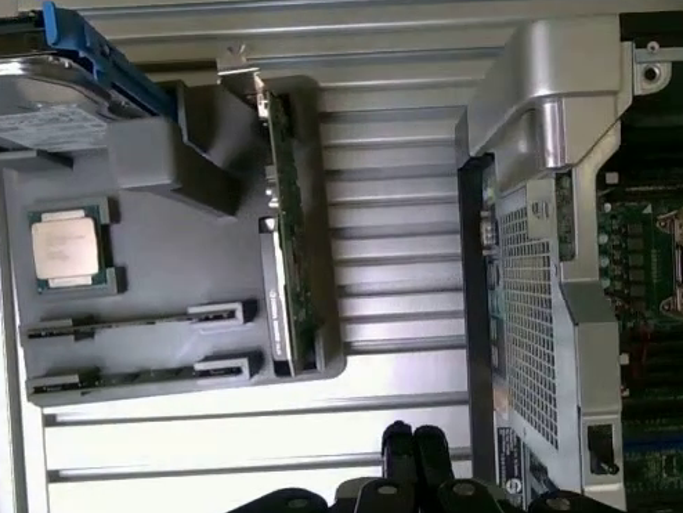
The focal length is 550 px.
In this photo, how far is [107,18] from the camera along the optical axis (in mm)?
391

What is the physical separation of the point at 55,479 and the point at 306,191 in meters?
0.271

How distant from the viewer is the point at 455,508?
0.099 meters

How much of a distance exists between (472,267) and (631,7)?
21.2cm

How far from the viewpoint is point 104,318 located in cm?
37.1

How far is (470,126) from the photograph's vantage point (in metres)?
0.312

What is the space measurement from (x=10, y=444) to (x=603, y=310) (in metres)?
0.392

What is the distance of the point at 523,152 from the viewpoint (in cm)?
24.8

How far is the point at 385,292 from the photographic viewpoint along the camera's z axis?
1.232 ft

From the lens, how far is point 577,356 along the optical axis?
0.667 feet

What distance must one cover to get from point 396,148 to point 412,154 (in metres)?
0.012

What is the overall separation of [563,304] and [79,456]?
344 mm

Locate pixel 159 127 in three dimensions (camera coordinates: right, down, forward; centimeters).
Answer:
(-7.6, -5.4, 23.5)

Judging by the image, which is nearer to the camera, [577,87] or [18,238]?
[577,87]

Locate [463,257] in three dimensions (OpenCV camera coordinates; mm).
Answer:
(81, 1, 357)

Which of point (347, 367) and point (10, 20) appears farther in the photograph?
point (347, 367)

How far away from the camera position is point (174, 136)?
237mm

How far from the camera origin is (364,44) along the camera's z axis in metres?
0.382

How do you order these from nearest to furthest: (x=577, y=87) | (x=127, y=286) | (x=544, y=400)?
1. (x=577, y=87)
2. (x=544, y=400)
3. (x=127, y=286)

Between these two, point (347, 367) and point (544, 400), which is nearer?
point (544, 400)

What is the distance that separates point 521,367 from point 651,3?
0.275 metres

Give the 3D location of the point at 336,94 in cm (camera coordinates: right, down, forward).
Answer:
(-0.3, -11.1, 38.3)

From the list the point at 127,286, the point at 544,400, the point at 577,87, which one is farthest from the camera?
the point at 127,286
